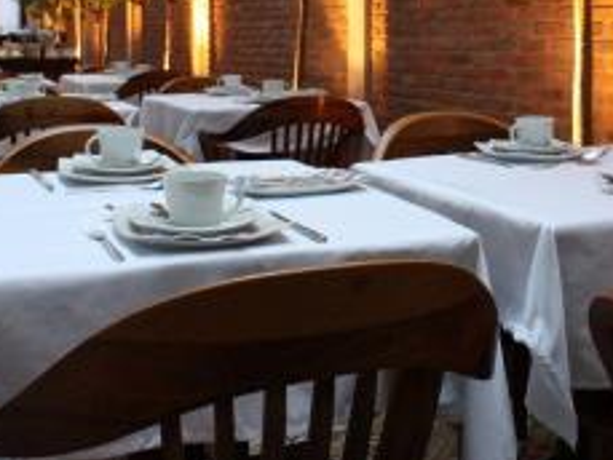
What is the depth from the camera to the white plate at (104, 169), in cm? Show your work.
Edge pixels: (65, 165), (170, 160)
Real size parallel to the image plane ~ 19.8 cm
Size in pixels = sqrt((170 - 65)**2 + (165 - 160)**2) = 105 px
Focal length ~ 1090 px
Distance from the camera = focal length * real size / size in pixels = 1090 * 19.8 / 105 = 205.5 cm
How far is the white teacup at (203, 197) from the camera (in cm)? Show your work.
Edge pixels: (163, 201), (235, 201)
Real size parallel to the image plane ~ 10.0 cm
Size in pixels = 235 - 163 = 72 px
Distance from the camera = focal length * real size / size in pixels = 1090 * 10.0 / 72 = 151.4 cm
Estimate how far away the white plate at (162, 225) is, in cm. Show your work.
Edge pixels: (114, 218), (253, 223)
Real size parallel to the image plane ~ 19.2 cm
Size in pixels = sqrt((253 - 114)**2 + (223 - 218)**2) = 139 px
Distance from the camera = focal length * real size / size in pixels = 1090 * 19.2 / 139 = 150.6 cm
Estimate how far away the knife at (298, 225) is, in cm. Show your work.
Edge pixels: (269, 212), (327, 241)
Real size parallel to the image plane ~ 9.2 cm
Size in pixels = sqrt((327 - 269)**2 + (241 - 212)**2) = 65 px
Distance from the camera = focal length * real size / size in pixels = 1090 * 9.2 / 65 = 154.3 cm
